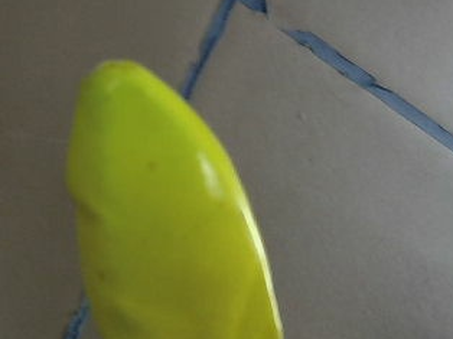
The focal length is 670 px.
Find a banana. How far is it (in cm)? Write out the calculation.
Pixel: (178, 283)
Endpoints: (83, 272), (257, 230)
Apparent size = √((257 − 83)² + (272 − 230)²) = 179 px
Physical size ≈ 4.1 cm
Distance = focal length × physical size ÷ apparent size = 670 × 4.1 ÷ 179 = 15.3 cm
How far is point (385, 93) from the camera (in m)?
0.400
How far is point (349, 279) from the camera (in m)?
0.402
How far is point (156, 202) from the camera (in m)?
0.151
